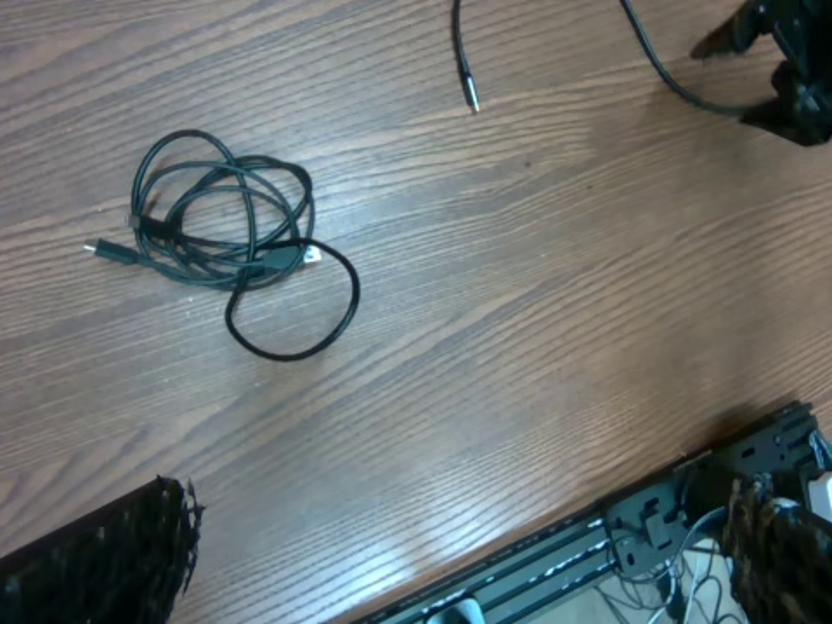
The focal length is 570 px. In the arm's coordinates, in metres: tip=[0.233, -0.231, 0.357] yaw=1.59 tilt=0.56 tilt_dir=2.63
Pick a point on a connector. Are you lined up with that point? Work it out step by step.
Connector: pixel (106, 250)
Going straight down, the gripper lands at: (325, 362)
Error right in the image ≈ -0.152 m
Error up in the image ≈ 0.081 m
Image right, in the arm's axes = (cos(yaw), sin(yaw)) = (cos(1.59), sin(1.59)) = (-0.019, 1.000)
Image up, in the arm's axes = (-sin(yaw), cos(yaw)) = (-1.000, -0.019)
Move = error right × image right + error up × image up = -0.152 × (-0.019, 1.000) + 0.081 × (-1.000, -0.019) = (-0.078, -0.154) m
New position = tip + move = (0.233, -0.231) + (-0.078, -0.154) = (0.155, -0.385) m
Distance to move = √((-0.078)² + (-0.154)²) = 0.173 m
Lined up (within 0.02 m)? 0.173 ≥ 0.02, so no
